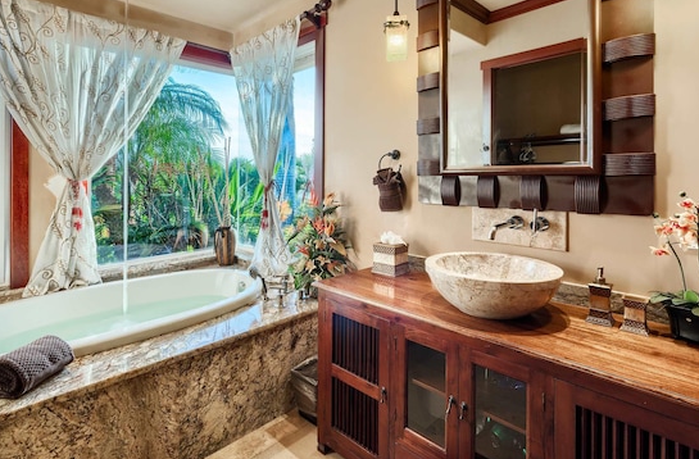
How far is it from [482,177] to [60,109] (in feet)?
8.54

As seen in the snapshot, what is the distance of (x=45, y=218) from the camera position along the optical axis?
2574mm

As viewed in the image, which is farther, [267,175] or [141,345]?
[267,175]

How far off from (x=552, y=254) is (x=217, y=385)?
1669mm

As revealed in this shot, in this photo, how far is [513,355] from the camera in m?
1.27

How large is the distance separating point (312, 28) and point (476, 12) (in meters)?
1.27

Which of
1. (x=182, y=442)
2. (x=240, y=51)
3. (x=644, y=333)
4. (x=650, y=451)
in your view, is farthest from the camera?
(x=240, y=51)

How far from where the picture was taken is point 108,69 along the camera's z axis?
2711mm

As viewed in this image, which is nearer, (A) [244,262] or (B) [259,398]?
(B) [259,398]

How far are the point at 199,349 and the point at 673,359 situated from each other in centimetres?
176

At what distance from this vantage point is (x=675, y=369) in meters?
1.11

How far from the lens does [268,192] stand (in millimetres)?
3069

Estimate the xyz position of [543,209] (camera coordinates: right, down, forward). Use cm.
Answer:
(81, -8, 175)

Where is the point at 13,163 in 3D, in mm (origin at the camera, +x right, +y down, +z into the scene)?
(-2143, -421, 2440)

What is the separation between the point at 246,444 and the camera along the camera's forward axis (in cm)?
204

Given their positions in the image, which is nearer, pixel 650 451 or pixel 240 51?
pixel 650 451

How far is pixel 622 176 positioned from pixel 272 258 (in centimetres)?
224

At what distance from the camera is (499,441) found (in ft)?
4.48

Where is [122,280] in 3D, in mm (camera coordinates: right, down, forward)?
(-1704, 380, 2896)

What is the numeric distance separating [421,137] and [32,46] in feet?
7.98

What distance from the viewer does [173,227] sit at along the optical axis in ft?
11.0

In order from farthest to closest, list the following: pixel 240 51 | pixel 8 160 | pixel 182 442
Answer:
1. pixel 240 51
2. pixel 8 160
3. pixel 182 442

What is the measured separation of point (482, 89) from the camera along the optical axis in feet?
6.29
